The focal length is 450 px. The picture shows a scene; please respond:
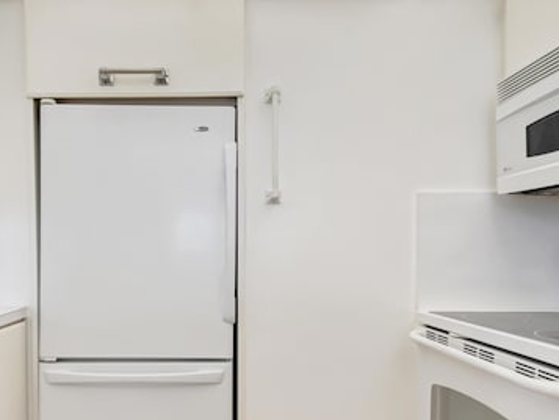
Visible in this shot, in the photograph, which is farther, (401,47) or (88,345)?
(401,47)

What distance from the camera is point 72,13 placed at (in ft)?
5.35

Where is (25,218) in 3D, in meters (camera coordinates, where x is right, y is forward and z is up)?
(-0.96, 1.60, -0.03)

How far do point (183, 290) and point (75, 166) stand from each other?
598mm

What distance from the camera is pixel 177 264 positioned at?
1596 millimetres

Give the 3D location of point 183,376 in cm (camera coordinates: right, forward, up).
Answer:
(-34, 154, -60)

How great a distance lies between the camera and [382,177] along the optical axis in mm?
1800

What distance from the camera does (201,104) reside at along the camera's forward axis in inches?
70.0

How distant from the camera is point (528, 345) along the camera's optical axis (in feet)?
3.63

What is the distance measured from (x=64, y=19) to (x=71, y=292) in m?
0.99

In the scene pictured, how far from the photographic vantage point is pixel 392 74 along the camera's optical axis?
1.84 m

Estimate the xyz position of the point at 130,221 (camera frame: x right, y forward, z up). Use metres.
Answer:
(-0.54, 1.59, -0.04)

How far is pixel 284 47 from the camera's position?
178 cm

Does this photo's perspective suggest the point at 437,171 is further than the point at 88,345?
Yes

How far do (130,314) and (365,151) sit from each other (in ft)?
3.48

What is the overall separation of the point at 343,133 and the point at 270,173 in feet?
1.02

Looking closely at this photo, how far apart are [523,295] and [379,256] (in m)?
0.54

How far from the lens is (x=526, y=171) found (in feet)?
5.19

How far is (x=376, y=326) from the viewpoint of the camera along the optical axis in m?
1.73

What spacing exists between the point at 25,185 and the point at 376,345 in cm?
145
